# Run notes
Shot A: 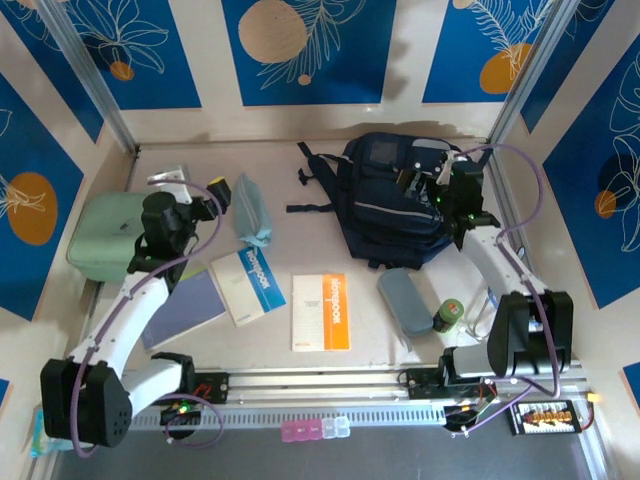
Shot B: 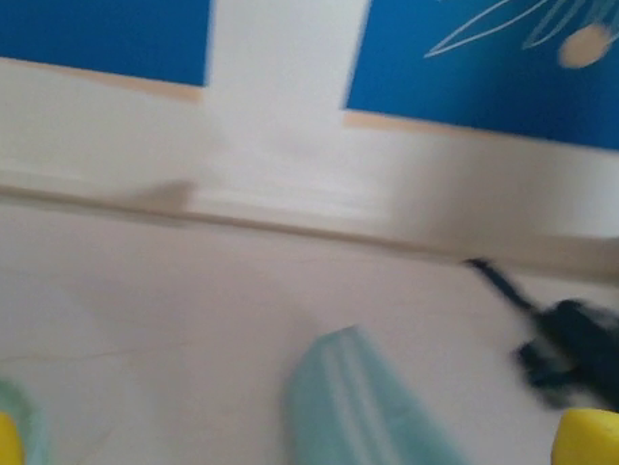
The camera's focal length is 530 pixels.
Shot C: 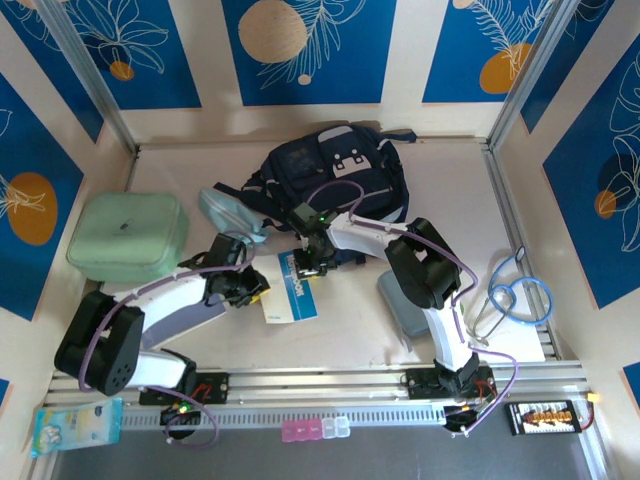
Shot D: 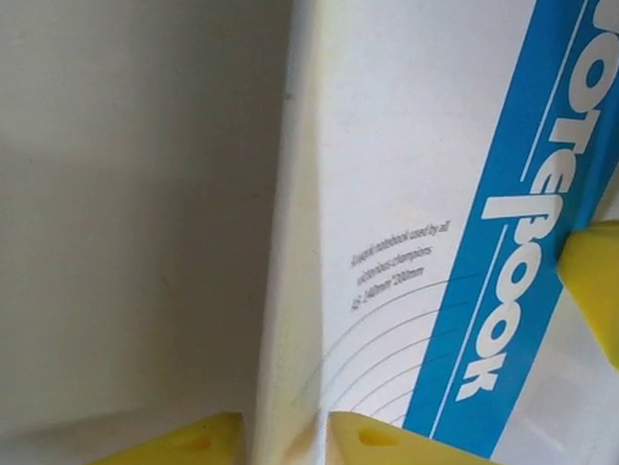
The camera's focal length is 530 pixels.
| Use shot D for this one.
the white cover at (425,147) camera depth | 10 cm |
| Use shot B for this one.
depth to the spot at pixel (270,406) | 37 cm |
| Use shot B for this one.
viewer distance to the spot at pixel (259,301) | 45 cm |
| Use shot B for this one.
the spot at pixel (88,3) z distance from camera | 42 cm |
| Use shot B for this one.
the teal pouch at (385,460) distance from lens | 30 cm |
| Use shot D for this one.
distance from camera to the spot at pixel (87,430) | 9 cm |
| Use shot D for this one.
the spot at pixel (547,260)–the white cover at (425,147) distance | 7 cm |
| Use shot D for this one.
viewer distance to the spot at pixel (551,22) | 11 cm |
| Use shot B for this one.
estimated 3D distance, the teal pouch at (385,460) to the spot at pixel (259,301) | 19 cm |
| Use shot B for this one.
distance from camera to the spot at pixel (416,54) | 46 cm |
